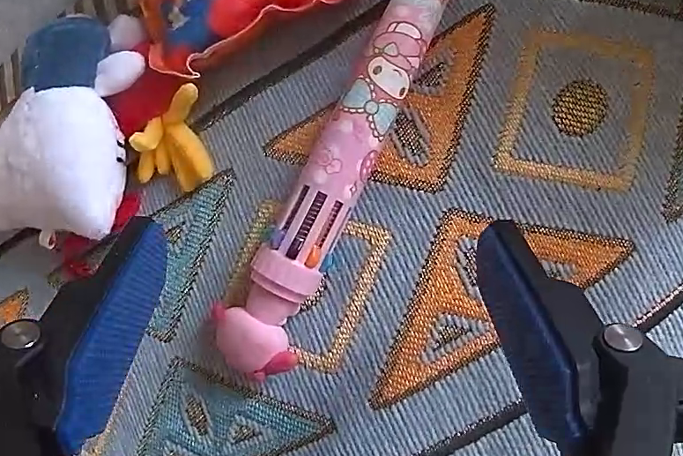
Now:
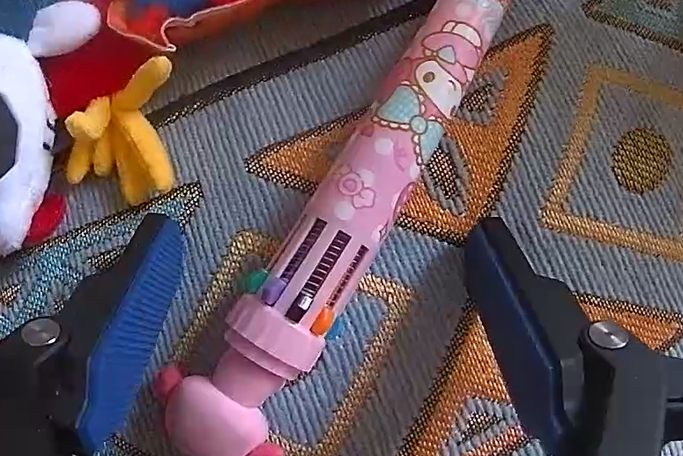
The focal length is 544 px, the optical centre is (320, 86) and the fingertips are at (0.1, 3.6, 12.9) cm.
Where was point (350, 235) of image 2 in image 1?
[327, 194]
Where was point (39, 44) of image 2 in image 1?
[103, 87]
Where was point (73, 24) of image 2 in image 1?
[125, 68]
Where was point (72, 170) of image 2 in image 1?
[142, 173]
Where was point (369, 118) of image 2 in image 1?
[338, 106]
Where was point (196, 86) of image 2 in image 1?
[224, 97]
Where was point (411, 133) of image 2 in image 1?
[365, 114]
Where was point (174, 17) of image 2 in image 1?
[194, 52]
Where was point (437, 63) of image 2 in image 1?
[383, 58]
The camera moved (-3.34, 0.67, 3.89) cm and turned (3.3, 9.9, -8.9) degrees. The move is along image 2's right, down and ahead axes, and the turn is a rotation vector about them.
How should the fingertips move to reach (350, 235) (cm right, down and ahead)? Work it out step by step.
In image 1: (327, 194)
Lens distortion: small
Without the rotation = (327, 194) rotated by (-3.3, -9.9, 8.9) degrees = (212, 221)
Parallax in x = 212 − 350 = -138 px
Pixels from centre = 212 − 320 = -108 px
Depth = (focal length × move right − pixels from centre × move ahead) ÷ parallax = (544 × (-3.34) − (-108) × 3.89) ÷ (-138) = (-1816.96 − (-420.12)) ÷ (-138) = -1396.84 ÷ (-138) = 10.1 cm
Right of the camera = (x − centre x) × depth ÷ focal length = (350 − 320) × 10.1 ÷ 544 = 0.6 cm
Down from the camera = (y − centre y) × depth ÷ focal length = (235 − 86) × 10.1 ÷ 544 = 2.8 cm
From the fingertips = (right, down, depth) − fingertips = (0.6, 2.8, 10.1) − (0.1, 3.6, 12.9) = (0.5, -0.8, -2.8) cm
Between the fingers? maybe
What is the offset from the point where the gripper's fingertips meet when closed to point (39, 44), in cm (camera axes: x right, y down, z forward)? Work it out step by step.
In image 1: (103, 87)
Lens distortion: too large to triangulate
Depth by eye ≈ 11.7 cm
Right of the camera ≈ -6.7 cm
Down from the camera ≈ -1.0 cm
From the fingertips = (right, down, depth) − fingertips = (-6.7, -1.0, 11.7) − (0.1, 3.6, 12.9) = (-6.8, -4.6, -1.2) cm
Between the fingers? no
